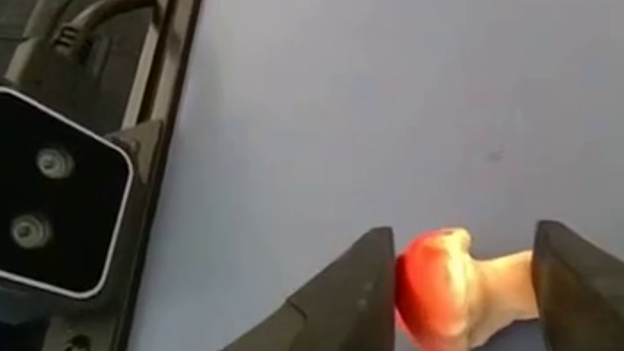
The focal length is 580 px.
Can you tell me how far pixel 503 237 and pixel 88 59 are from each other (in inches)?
5.61

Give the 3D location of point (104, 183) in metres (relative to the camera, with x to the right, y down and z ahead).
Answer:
(-0.054, 0.002, 0.166)

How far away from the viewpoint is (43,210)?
153 mm

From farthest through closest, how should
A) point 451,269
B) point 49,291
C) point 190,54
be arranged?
point 190,54, point 49,291, point 451,269

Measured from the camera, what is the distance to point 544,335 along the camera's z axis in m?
0.10

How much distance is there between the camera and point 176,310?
159 mm

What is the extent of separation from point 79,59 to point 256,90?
5.7 centimetres

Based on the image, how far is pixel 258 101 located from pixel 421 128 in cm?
5.6

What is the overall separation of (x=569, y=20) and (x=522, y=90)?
0.069 feet

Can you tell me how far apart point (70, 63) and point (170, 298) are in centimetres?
7.9

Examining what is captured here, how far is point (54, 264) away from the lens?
15.3 cm

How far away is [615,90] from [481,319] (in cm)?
5.7

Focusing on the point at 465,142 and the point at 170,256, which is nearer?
the point at 465,142

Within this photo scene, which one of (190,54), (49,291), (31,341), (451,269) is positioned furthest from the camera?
(190,54)

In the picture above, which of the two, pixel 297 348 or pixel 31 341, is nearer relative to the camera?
pixel 297 348

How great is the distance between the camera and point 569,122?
11.9 centimetres

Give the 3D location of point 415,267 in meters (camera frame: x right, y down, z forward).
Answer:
(0.019, 0.017, 0.107)

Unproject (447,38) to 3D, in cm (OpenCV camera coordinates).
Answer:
(3.5, -3.5, 14.6)

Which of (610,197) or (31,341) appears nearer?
(610,197)

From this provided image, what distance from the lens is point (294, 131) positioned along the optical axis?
16.2cm

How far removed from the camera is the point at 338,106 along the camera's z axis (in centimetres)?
15.7

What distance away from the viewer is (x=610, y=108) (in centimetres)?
11.5

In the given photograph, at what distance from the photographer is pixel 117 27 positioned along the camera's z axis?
219 mm
